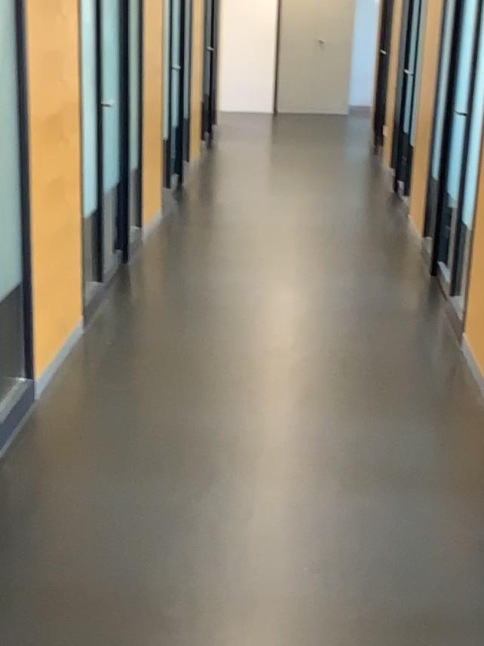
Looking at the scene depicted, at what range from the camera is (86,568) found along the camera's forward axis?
3330mm

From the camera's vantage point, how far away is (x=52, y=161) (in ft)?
16.3

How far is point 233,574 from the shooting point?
333cm

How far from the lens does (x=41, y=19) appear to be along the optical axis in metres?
4.72

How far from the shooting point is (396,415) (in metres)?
4.62
